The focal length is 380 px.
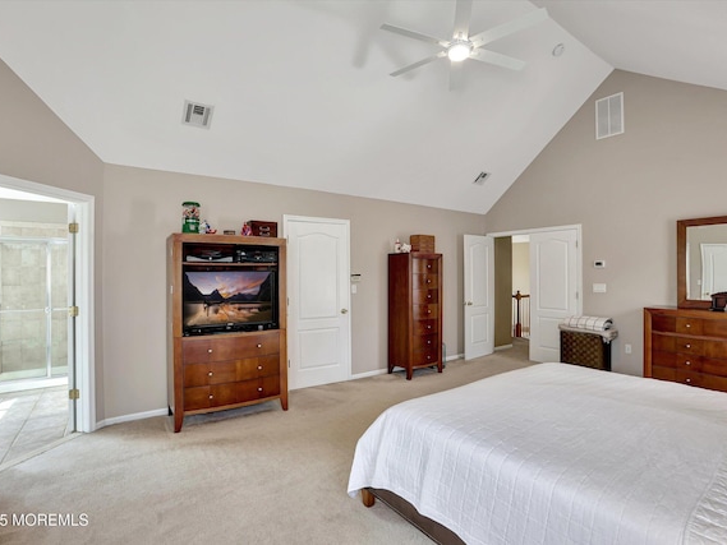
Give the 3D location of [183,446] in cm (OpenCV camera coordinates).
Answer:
(-146, 141, 315)

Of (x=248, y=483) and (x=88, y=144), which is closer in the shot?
(x=248, y=483)

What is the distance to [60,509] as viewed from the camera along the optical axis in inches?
91.5

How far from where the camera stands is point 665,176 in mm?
4541

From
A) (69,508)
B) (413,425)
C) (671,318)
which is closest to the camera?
(413,425)

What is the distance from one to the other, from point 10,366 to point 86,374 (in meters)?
2.47

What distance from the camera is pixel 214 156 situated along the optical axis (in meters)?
3.94

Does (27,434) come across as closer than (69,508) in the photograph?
No

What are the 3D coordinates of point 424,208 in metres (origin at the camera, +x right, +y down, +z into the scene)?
(0.94, -0.97, 5.82)

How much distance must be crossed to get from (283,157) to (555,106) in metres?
3.68

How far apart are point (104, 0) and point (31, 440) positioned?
349 cm

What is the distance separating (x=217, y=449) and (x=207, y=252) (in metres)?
1.78

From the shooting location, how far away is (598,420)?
188 cm

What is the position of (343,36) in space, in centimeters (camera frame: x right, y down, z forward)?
(-17, -199, 324)

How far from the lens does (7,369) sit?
484 cm

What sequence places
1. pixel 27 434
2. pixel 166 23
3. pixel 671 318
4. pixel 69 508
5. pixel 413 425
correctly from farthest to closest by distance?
1. pixel 671 318
2. pixel 27 434
3. pixel 166 23
4. pixel 69 508
5. pixel 413 425

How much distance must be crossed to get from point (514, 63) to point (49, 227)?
5761 mm

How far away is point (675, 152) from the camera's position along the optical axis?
446cm

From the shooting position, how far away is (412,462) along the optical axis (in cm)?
190

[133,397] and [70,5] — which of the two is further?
[133,397]

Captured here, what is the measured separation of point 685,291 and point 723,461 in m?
3.69

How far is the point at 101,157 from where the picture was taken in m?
3.58

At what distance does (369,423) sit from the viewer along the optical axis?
357 cm
